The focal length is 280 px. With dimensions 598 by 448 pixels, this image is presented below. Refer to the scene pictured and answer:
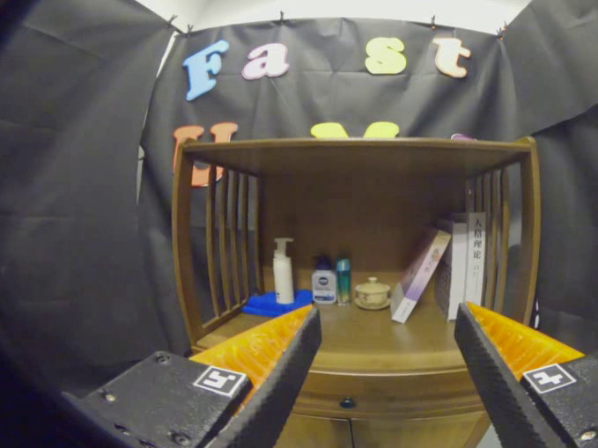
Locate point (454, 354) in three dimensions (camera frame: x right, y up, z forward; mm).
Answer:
(236, -266, 380)

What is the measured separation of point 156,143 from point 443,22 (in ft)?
5.154

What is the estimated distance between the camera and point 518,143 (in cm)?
30.1

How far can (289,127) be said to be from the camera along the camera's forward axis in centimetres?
109.8

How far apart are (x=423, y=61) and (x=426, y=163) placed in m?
0.900

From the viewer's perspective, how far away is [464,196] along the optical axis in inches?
24.40

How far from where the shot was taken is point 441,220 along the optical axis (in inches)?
22.50

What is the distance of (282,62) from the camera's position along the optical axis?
110.1cm

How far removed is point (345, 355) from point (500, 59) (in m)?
1.477

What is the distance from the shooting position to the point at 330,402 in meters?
0.396

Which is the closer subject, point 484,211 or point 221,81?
point 484,211

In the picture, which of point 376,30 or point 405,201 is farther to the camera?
point 376,30

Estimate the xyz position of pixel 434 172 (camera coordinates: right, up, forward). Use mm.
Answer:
(285, 126, 544)

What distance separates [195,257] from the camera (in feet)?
3.798

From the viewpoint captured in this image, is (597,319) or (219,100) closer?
(597,319)

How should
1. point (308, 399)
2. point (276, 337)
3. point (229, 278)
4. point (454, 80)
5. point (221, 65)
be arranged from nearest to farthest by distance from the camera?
point (276, 337)
point (308, 399)
point (229, 278)
point (454, 80)
point (221, 65)

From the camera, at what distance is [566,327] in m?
0.580

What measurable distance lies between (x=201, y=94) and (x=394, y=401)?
4.792ft

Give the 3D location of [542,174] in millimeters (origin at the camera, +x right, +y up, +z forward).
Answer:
(889, 197, 753)

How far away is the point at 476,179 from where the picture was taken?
52.9 centimetres

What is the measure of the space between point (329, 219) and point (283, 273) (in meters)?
0.197

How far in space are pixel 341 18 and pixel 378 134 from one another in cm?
76.6

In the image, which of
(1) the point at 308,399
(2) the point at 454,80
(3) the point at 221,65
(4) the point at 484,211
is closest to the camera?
(1) the point at 308,399
